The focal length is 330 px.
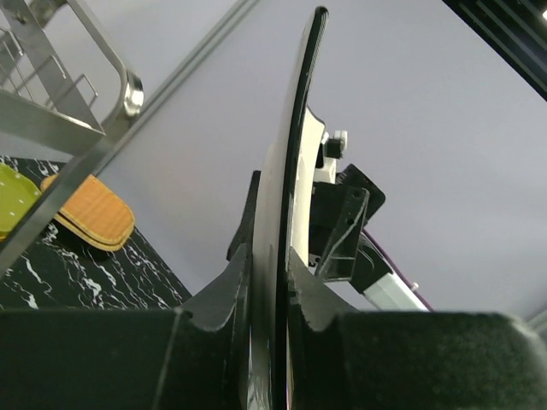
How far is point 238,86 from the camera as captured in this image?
87.7 cm

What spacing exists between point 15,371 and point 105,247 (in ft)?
2.544

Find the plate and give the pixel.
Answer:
(295, 128)

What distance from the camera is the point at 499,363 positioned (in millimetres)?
31

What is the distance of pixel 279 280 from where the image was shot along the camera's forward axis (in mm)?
109

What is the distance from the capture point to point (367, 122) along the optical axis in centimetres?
80.8

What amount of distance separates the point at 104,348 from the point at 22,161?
2.999 feet

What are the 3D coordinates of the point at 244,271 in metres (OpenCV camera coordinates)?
(-0.010, 0.020, 0.107)

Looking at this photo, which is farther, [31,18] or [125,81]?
[31,18]

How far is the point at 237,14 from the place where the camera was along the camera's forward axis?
852mm

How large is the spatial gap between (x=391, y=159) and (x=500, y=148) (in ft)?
0.782

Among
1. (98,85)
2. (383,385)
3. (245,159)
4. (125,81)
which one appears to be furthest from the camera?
(245,159)

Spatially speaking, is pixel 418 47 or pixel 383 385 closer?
pixel 383 385

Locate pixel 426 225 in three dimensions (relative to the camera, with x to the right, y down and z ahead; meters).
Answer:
(0.362, 0.040, 0.794)

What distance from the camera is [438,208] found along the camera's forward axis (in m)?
0.786

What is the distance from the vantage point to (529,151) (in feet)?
2.428

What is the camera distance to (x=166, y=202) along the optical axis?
937mm

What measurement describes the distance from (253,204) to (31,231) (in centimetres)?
22.0
